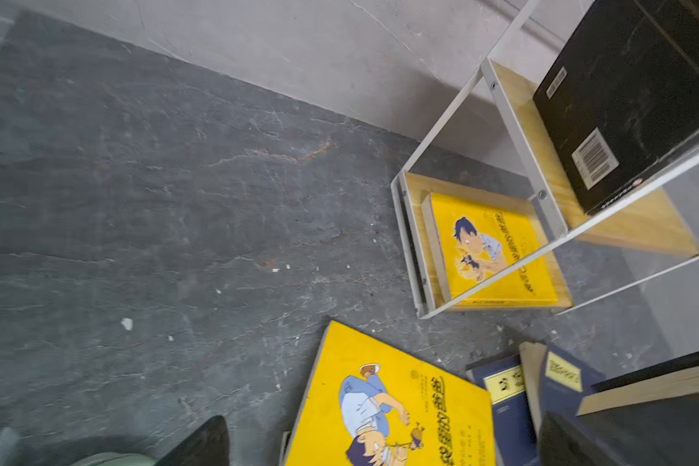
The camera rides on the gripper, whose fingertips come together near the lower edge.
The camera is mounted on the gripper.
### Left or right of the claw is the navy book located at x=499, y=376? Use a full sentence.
From the hand's current position, the navy book located at x=499, y=376 is to the right.

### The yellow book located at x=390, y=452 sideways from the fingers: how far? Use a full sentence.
With respect to the gripper tips, the lateral displacement of the yellow book located at x=390, y=452 is 7 mm to the right.

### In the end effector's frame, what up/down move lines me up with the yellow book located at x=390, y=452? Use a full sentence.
For the arm to point straight at the yellow book located at x=390, y=452, its up/down shift in the end effector's frame is 188 mm down.

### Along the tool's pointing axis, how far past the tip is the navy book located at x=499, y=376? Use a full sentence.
The along-axis distance from the fingertips to the navy book located at x=499, y=376 works out to 236 mm.

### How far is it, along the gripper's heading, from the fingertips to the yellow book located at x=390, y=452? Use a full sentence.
The approach-axis offset between the TCP and the yellow book located at x=390, y=452 is 118 mm.

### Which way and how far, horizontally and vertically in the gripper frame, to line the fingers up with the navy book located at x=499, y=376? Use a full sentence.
The alignment correction needed for the navy book located at x=499, y=376 in the gripper's own frame is 152 mm to the right and 225 mm down.

